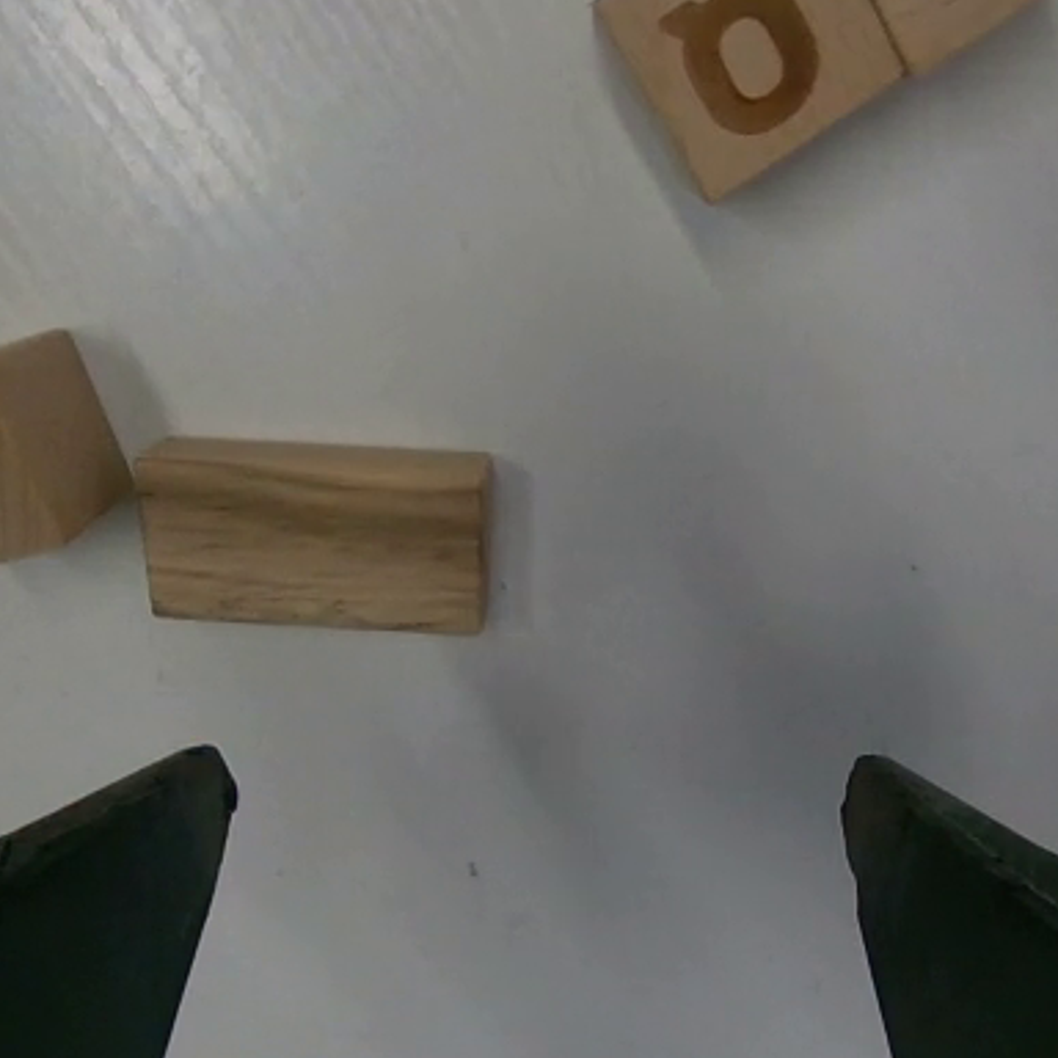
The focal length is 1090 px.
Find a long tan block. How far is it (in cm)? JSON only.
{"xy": [320, 535], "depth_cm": 18.5}
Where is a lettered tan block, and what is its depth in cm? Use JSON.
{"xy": [756, 64], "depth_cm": 13.9}
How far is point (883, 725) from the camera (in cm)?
21.6
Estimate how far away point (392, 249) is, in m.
0.18
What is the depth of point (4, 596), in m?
0.21
